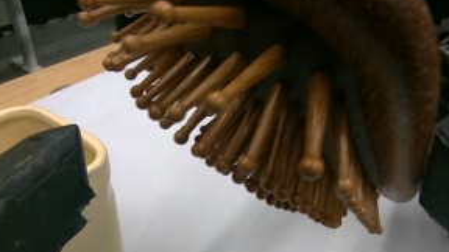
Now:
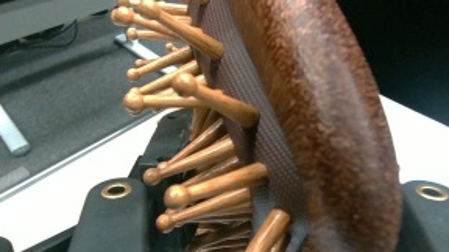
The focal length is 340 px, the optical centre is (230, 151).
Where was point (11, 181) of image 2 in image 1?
out of view
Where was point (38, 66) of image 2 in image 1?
out of view
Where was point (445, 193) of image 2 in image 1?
moved
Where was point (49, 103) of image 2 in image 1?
out of view
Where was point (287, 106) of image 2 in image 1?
moved
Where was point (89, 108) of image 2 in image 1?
out of view
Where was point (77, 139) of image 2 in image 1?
out of view
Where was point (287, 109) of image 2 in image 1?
moved
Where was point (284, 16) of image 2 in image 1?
out of view
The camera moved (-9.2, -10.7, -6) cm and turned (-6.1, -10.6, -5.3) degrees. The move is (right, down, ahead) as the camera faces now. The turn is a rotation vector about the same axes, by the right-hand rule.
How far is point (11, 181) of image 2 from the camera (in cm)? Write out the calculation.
Match in image 1: out of view, so can't triangulate
Depth ≈ 123.2 cm
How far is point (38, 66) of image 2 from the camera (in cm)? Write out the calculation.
Match in image 1: out of view, so can't triangulate
Depth ≈ 172.8 cm
